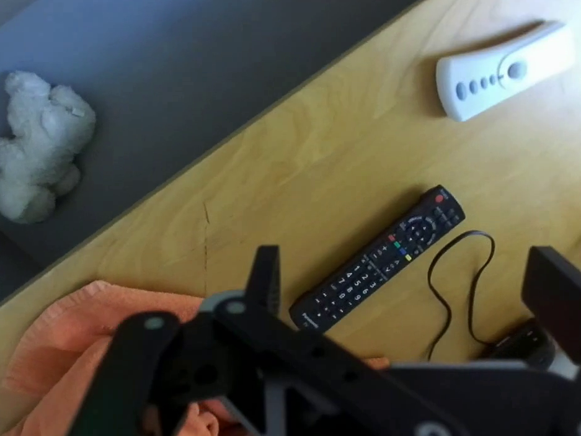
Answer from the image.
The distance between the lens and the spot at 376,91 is 42 cm.
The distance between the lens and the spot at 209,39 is 61 cm.
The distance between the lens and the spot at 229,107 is 64 cm.
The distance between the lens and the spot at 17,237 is 67 cm.
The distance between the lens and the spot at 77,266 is 45 cm.
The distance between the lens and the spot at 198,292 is 48 cm.
